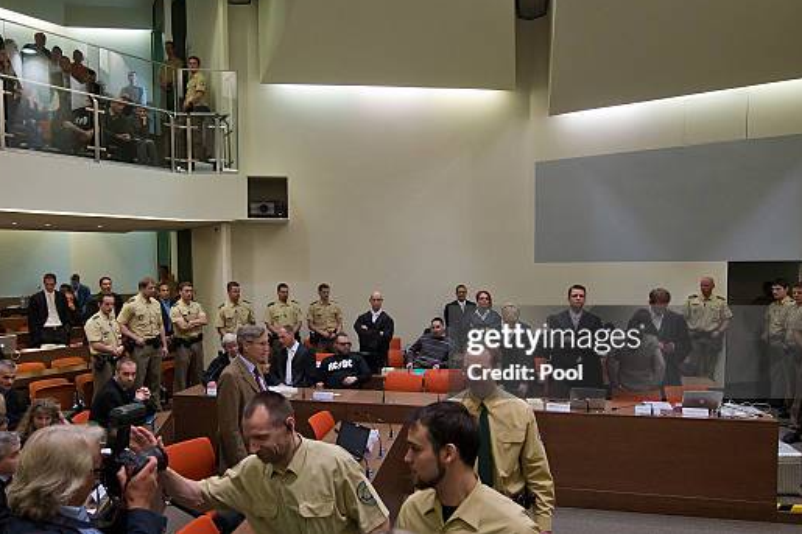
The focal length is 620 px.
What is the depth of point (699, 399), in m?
4.965
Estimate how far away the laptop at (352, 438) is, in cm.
412.1
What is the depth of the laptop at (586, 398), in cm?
519.5
